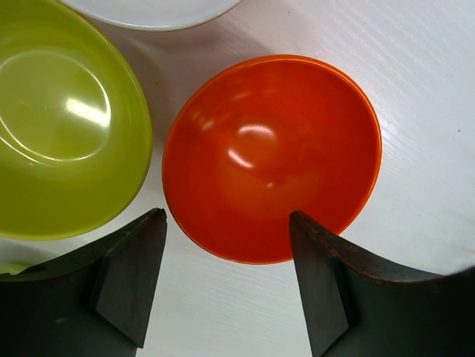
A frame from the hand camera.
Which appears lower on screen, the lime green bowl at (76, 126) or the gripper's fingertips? the gripper's fingertips
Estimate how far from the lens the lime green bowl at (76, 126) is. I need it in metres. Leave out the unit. 0.167
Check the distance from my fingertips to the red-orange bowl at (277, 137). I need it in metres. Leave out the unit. 0.064
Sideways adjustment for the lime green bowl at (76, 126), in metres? left by 0.088
